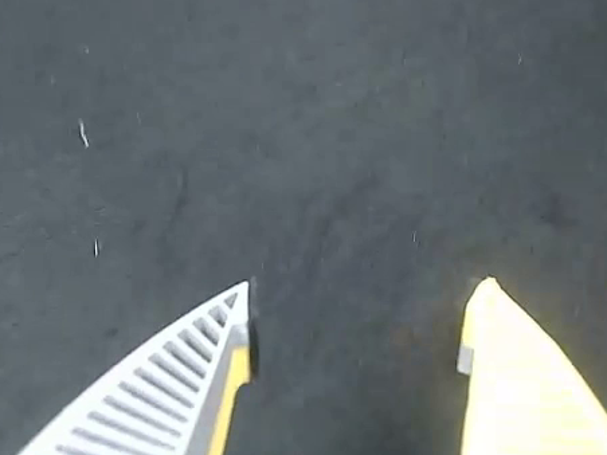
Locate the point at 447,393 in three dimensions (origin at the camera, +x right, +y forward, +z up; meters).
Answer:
(0.060, 0.254, -0.069)

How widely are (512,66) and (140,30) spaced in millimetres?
182

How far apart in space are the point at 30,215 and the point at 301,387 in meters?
0.130

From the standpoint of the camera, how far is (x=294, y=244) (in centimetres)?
26.1

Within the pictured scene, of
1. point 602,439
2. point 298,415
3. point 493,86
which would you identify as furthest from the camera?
point 493,86

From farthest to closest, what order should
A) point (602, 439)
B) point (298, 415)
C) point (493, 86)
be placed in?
point (493, 86) > point (298, 415) > point (602, 439)

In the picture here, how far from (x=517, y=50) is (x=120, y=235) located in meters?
0.214

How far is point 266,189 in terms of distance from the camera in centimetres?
26.6

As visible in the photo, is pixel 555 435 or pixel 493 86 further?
pixel 493 86

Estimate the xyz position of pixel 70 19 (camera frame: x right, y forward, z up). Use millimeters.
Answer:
(-105, 272, 94)

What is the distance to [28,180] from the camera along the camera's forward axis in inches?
9.86

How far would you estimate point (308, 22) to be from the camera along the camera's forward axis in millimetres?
292

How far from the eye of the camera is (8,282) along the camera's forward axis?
0.239 metres

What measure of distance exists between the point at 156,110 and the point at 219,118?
0.091 ft

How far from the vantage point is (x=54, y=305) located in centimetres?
24.0

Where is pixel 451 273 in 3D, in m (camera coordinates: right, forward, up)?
(0.066, 0.269, -0.020)

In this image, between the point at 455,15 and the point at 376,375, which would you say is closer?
the point at 376,375

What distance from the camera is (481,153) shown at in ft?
0.942

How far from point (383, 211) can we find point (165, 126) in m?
0.103

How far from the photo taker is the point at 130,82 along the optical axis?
0.269 metres

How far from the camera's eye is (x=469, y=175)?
11.14 inches

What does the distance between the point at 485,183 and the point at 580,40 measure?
0.102 metres

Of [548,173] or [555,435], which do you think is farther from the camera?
[548,173]
